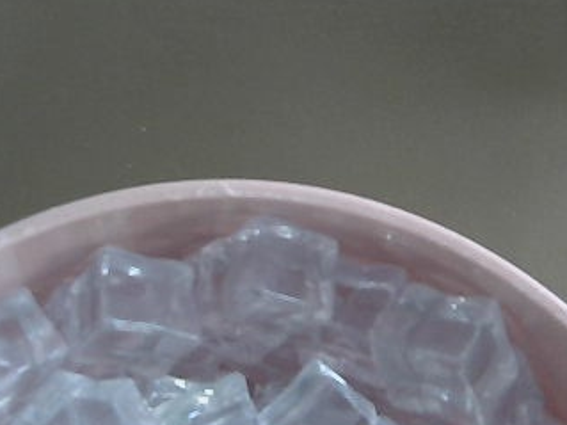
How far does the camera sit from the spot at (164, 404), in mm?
187 mm
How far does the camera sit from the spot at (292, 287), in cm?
18.0 cm
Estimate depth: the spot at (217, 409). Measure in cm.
18.6 cm
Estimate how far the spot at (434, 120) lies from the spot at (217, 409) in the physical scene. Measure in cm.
11.6 cm
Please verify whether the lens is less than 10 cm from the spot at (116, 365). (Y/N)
N
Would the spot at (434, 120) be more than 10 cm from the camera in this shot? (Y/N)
Y
